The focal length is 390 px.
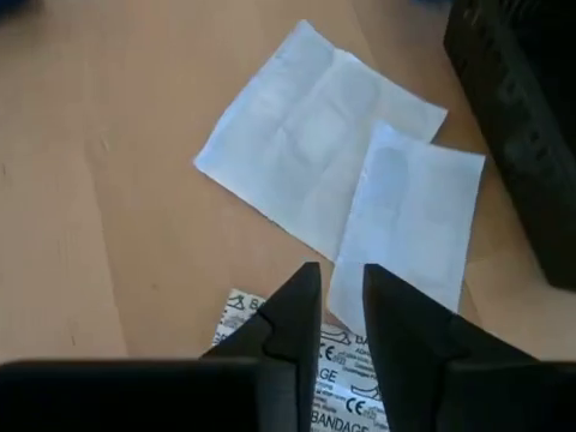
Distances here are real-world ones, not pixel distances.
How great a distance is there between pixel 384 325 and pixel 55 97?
17.4cm

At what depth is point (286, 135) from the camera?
177mm

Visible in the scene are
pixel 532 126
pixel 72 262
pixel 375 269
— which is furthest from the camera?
pixel 72 262

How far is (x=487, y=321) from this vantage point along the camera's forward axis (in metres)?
0.159

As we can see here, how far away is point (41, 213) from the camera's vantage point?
165 millimetres

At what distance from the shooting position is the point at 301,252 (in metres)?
0.164

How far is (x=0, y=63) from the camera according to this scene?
0.598 feet

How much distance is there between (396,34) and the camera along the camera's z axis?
7.65 inches

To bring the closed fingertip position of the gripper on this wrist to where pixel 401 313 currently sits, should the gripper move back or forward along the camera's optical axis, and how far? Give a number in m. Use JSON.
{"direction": "back", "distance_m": 0.034}

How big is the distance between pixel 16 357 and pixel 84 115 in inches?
3.99

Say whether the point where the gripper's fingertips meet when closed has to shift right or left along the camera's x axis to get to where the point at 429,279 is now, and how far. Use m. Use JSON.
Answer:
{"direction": "right", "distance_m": 0.044}

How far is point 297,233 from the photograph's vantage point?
0.166 meters

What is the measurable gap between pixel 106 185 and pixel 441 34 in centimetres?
17.7

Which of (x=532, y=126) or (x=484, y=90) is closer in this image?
(x=532, y=126)

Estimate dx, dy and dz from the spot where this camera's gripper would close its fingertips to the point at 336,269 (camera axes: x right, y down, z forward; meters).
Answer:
(0.004, 0.004, 0.054)

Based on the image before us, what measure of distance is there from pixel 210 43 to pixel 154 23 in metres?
0.029

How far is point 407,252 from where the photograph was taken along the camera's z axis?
6.50 inches

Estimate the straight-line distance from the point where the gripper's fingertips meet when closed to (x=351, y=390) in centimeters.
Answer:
6.5

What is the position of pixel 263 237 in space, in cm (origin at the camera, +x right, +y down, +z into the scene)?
(-1.0, 0.9, 16.5)

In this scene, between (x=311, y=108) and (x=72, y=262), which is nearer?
(x=72, y=262)

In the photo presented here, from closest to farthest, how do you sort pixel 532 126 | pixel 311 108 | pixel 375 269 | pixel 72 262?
1. pixel 375 269
2. pixel 532 126
3. pixel 72 262
4. pixel 311 108

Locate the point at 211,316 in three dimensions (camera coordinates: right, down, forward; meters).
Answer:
(-0.030, 0.040, 0.156)

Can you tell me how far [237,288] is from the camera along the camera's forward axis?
15.9cm

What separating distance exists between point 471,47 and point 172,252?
152 millimetres

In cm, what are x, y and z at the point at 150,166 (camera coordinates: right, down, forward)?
(-5.9, -2.2, 17.2)

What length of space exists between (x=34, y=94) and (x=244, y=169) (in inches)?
3.95

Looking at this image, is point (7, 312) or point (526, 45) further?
point (526, 45)
